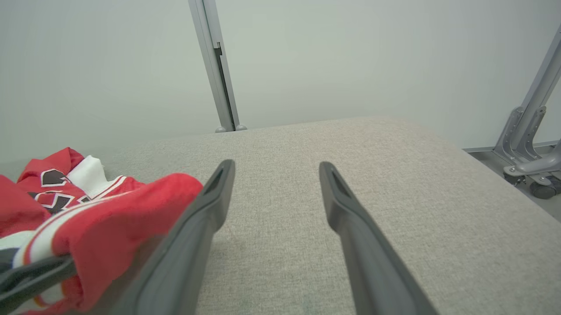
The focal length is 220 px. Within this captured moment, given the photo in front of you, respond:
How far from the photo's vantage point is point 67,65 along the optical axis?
1.936ft

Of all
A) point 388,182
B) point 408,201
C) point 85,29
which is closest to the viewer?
point 408,201

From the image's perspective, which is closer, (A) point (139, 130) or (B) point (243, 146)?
(B) point (243, 146)

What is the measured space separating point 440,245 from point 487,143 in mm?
906

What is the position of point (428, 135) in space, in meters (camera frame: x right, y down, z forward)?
(0.250, -0.033, 0.351)

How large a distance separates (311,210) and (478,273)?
0.15 meters

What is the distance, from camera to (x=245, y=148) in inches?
14.29

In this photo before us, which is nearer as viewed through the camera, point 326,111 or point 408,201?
point 408,201

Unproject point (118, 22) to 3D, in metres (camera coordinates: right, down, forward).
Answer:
(-0.425, -0.351, 0.542)

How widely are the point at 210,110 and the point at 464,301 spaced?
2.284 feet

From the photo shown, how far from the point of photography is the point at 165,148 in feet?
1.30

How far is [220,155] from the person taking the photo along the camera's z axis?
13.61 inches

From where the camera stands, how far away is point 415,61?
625 millimetres

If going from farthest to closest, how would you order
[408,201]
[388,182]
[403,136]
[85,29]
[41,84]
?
1. [41,84]
2. [85,29]
3. [403,136]
4. [388,182]
5. [408,201]

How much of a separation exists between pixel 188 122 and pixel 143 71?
7.60 inches

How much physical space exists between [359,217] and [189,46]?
2.182 feet

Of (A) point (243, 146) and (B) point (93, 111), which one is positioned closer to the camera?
(A) point (243, 146)

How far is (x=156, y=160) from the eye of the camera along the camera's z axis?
1.150ft

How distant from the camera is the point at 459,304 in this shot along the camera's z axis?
0.15 meters

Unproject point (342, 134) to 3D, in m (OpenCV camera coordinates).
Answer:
(0.113, -0.038, 0.378)

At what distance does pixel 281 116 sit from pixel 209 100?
23.4 centimetres

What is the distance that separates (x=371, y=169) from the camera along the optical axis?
0.936 ft

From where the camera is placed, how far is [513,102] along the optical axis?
70.5 cm
